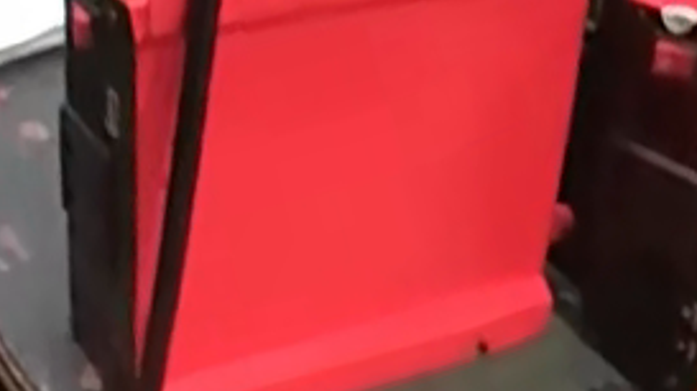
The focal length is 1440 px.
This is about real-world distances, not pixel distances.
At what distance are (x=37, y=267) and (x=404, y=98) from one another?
0.517ft

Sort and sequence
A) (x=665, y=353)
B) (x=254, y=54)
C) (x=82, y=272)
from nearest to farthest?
(x=254, y=54), (x=82, y=272), (x=665, y=353)

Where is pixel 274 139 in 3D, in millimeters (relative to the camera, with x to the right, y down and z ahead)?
(-23, -18, 455)

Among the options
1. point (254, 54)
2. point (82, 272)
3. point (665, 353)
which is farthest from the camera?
point (665, 353)

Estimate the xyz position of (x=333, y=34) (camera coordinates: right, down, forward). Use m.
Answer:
(-0.005, -0.050, 0.446)

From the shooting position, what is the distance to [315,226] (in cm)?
48.4

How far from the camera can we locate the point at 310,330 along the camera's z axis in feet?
1.633

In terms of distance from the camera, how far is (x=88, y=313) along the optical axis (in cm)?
48.8

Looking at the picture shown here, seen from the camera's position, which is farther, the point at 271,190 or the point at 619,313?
the point at 619,313

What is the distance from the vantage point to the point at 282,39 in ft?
1.421

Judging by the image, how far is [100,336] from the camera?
0.489 meters

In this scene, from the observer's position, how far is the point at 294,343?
496mm

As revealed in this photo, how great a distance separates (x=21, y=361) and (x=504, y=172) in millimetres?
183

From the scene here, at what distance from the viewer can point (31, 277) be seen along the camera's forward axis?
0.532 metres

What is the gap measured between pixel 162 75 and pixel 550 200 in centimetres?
18.0

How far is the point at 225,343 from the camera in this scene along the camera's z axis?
18.82 inches

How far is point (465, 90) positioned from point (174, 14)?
12.5cm

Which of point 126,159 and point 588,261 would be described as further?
point 588,261

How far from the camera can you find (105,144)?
0.439m

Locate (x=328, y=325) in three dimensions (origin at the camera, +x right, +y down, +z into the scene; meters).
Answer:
(-0.007, 0.045, 0.502)

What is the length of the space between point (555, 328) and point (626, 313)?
2.9cm

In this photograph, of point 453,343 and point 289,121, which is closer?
point 289,121

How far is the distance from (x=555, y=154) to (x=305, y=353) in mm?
117
